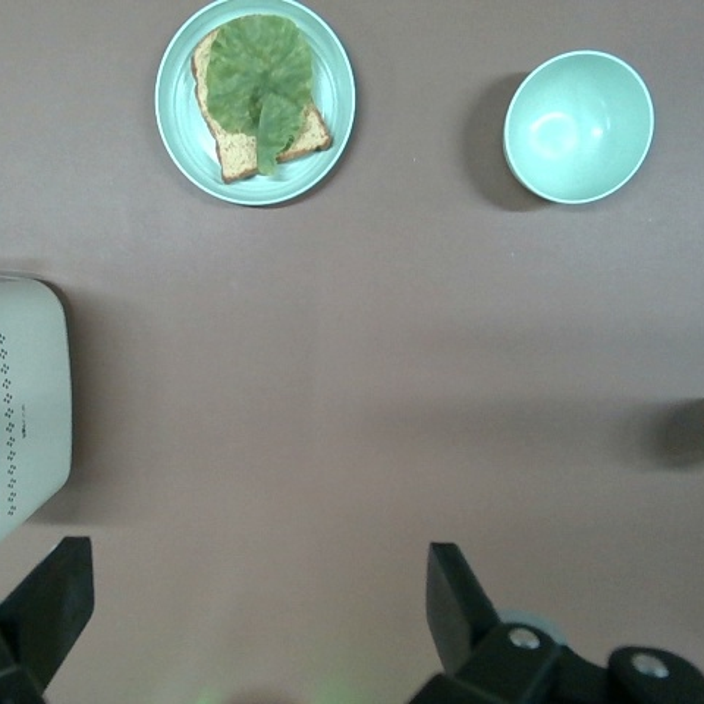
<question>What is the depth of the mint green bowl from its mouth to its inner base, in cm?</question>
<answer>4.3</answer>
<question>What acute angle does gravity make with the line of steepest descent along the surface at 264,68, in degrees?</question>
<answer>87</answer>
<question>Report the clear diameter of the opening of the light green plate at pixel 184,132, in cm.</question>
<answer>19.0</answer>
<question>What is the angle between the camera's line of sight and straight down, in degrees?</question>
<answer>10</answer>
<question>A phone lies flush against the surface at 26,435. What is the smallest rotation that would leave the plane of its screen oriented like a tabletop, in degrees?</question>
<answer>89</answer>
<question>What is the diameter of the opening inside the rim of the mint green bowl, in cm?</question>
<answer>12.3</answer>
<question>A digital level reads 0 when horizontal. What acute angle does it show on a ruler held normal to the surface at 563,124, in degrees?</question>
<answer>84</answer>
